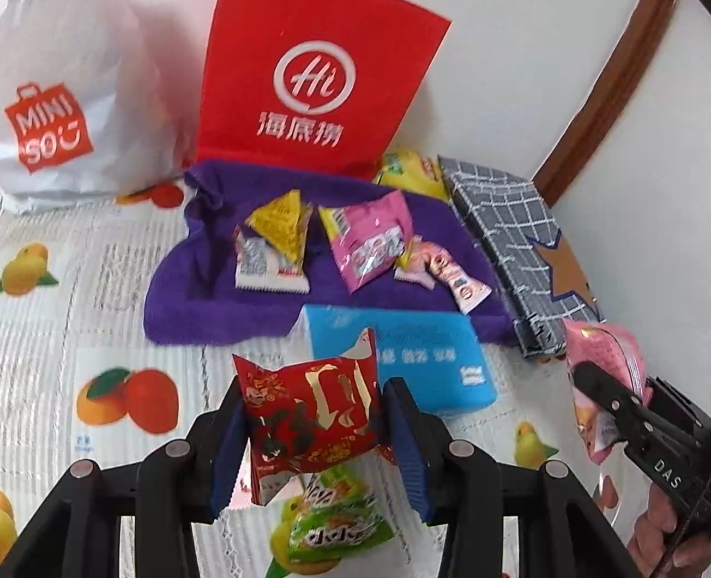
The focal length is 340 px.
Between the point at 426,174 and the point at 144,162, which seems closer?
the point at 144,162

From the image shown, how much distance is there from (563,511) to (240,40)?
37.2 cm

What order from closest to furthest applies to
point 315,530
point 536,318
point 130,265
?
point 315,530
point 130,265
point 536,318

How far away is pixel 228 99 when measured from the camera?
0.288 meters

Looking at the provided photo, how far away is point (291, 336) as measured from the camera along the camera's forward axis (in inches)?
10.21

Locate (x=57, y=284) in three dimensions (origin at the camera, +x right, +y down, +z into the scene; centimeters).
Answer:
(-26.5, -0.7, 21.3)

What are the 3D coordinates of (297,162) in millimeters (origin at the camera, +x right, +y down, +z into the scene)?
(-66, -151, 375)

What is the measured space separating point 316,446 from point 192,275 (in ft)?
0.635

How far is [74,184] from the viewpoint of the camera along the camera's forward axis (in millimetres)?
245

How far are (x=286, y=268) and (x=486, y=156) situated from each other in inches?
19.58

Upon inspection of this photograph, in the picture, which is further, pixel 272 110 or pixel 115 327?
pixel 272 110

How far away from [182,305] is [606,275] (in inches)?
28.62

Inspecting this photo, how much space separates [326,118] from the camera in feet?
1.104

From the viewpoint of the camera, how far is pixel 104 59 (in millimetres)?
168

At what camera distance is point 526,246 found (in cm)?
50.6

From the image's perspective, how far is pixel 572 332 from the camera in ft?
0.582

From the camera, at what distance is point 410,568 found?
18.3 centimetres
